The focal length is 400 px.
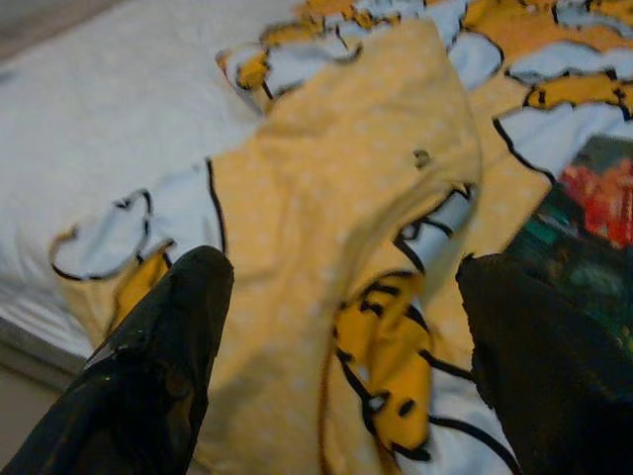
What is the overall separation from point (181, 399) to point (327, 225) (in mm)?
238

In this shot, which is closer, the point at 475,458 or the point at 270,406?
the point at 475,458

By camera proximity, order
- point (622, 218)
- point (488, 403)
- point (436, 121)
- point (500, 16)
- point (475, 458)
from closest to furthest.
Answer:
point (488, 403) → point (475, 458) → point (622, 218) → point (436, 121) → point (500, 16)

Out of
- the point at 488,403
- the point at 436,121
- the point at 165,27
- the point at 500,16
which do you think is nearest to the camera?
the point at 488,403

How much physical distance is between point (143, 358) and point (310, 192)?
0.282 m

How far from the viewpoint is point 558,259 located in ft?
0.894

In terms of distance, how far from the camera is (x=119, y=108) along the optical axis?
652 millimetres

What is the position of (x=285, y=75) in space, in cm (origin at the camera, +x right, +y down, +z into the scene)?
(-3.2, -18.7, 46.2)

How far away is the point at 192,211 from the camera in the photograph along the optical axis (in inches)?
15.53

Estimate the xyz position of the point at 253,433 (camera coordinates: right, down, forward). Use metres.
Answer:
(-0.046, 0.153, 0.311)

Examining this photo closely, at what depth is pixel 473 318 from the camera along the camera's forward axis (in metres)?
0.096

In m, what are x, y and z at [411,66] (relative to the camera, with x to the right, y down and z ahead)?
(0.098, -0.168, 0.391)

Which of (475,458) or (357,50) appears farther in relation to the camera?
(357,50)

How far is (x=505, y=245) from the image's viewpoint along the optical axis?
0.948ft

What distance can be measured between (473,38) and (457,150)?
281 mm

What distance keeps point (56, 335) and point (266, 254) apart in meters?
0.297

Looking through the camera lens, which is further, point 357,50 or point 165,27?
point 165,27

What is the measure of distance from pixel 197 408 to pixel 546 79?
482mm

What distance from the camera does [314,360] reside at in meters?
0.275

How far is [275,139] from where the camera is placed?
0.426 metres

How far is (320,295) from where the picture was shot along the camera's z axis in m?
0.277

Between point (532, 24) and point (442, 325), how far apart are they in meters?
0.480

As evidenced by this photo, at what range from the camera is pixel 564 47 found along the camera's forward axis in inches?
18.11
